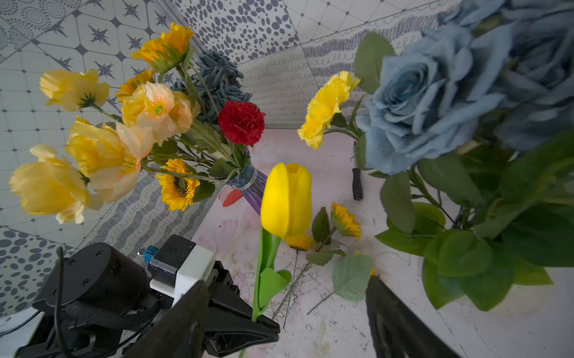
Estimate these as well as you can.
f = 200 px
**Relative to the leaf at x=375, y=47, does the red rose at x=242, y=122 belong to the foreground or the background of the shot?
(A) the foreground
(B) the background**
(B)

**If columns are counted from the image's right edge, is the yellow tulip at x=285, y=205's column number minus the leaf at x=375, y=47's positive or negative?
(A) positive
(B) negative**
(A)

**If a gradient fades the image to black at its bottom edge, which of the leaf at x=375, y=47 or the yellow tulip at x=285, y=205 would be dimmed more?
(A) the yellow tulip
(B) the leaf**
(A)

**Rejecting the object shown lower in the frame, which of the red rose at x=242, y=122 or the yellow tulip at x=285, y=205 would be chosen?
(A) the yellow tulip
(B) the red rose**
(B)

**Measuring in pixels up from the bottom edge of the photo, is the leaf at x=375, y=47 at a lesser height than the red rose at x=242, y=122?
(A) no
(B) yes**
(A)

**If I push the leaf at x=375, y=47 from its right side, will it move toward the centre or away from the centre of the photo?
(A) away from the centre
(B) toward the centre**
(B)

